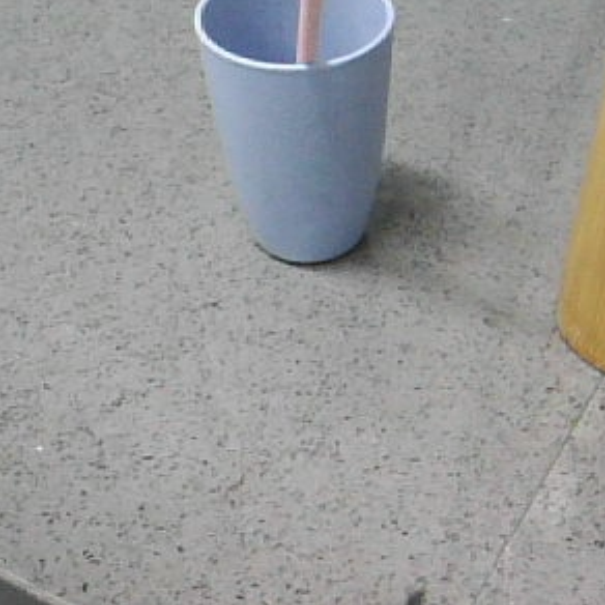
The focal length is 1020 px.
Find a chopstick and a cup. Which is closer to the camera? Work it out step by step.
Chopstick: at (311, 9), depth ≈ 35.5 cm
Cup: at (299, 110), depth ≈ 39.1 cm
Depths: 35.5 < 39.1
Closer to the camera: chopstick
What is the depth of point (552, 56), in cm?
58.3
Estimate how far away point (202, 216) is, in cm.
48.9
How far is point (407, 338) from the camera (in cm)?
43.8
